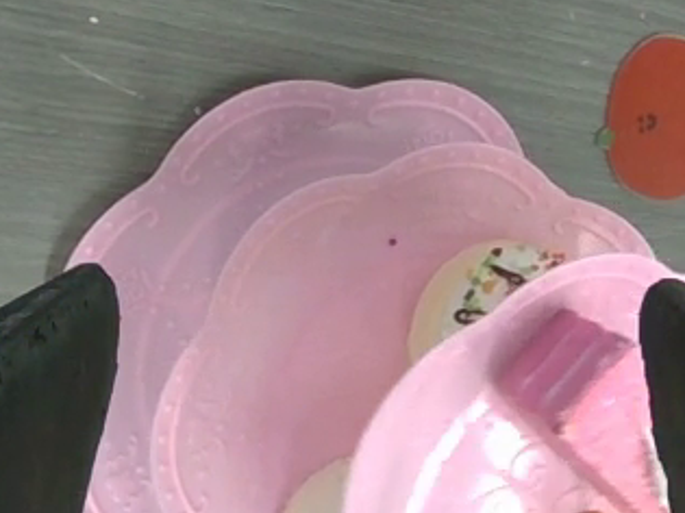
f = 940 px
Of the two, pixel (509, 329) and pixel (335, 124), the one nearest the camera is pixel (509, 329).
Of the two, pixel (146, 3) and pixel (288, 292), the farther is pixel (146, 3).
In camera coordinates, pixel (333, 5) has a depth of 41.5 cm.
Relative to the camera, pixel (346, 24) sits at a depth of 41.9 cm.
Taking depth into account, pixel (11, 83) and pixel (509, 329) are 24.6 cm apart.
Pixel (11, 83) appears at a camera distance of 37.7 cm.
